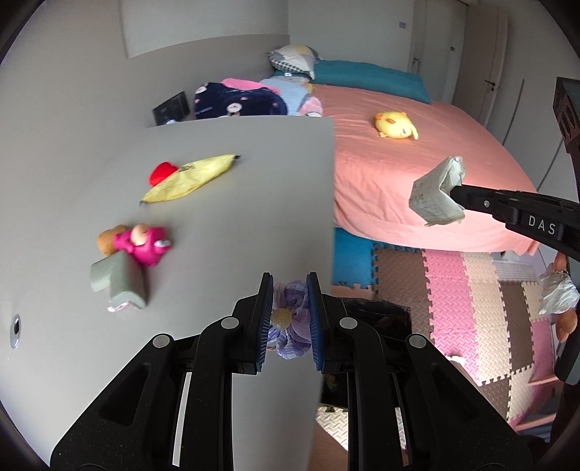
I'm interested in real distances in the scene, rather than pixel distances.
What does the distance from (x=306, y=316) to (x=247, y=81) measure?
82.1 cm

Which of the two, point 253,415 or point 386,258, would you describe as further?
point 386,258

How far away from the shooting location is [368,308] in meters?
0.701

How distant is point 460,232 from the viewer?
0.882m

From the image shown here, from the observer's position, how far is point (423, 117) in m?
1.172

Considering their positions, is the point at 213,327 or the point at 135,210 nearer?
the point at 213,327

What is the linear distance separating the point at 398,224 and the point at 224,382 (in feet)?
3.348

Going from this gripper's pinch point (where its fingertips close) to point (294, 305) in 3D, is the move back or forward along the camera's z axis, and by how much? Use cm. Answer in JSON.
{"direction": "back", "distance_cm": 2.2}

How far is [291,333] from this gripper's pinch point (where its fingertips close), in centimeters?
3.6

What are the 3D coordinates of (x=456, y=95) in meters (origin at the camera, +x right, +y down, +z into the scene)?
(2.456, -2.026, 2.172)

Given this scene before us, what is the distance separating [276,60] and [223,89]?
1195 mm

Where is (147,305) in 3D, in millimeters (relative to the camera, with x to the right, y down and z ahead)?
(-134, 69, 169)

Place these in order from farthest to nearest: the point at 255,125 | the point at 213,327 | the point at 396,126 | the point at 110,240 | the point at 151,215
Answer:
the point at 396,126
the point at 255,125
the point at 151,215
the point at 110,240
the point at 213,327

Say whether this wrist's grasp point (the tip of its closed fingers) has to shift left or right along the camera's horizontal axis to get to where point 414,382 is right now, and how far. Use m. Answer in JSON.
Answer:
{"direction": "right", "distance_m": 0.037}

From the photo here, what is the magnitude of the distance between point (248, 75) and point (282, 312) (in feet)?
4.595

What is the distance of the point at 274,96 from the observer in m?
0.596

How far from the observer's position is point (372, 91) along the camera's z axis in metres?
1.497

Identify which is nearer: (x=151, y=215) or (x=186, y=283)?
(x=186, y=283)

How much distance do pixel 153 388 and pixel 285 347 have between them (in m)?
0.069

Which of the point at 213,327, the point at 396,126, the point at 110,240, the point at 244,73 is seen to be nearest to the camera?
the point at 213,327

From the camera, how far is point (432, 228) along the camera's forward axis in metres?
0.906

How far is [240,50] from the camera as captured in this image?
2.944 ft

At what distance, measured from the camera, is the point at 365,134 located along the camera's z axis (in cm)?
93.1

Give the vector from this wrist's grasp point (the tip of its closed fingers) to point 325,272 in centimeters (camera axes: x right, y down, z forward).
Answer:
(3.0, 0.1, 6.3)

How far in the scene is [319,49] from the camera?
206.0cm

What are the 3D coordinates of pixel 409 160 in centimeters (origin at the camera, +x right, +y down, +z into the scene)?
(49.4, -29.7, 80.6)

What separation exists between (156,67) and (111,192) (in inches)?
16.88
